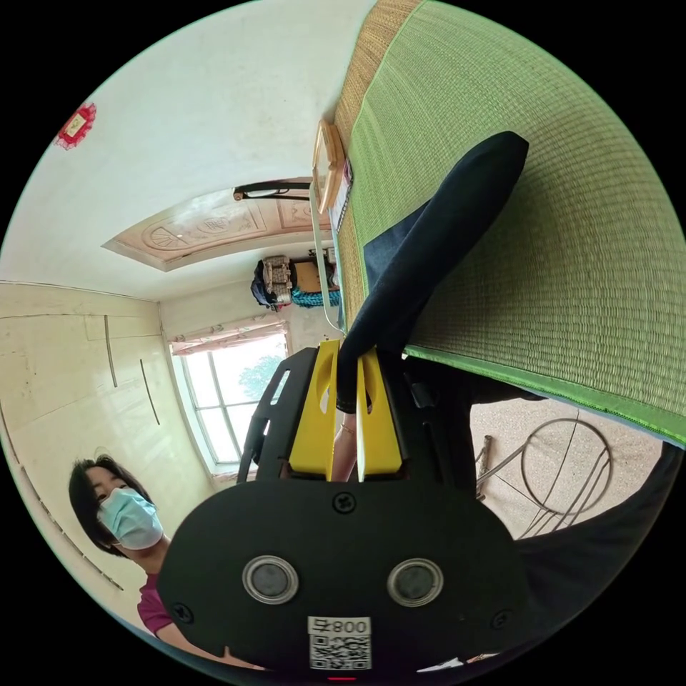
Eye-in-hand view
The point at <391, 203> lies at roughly 1.5 feet from the camera.
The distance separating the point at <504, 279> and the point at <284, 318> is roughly 11.8 feet.
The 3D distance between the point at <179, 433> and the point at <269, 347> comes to 9.2 feet.
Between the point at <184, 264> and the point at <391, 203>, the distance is 9.0 feet.
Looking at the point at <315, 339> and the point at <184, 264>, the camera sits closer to the point at <184, 264>.
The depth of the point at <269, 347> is 12.3 feet.
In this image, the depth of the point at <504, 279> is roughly 0.7 feet.
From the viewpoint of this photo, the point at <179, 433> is 10.4 feet away.
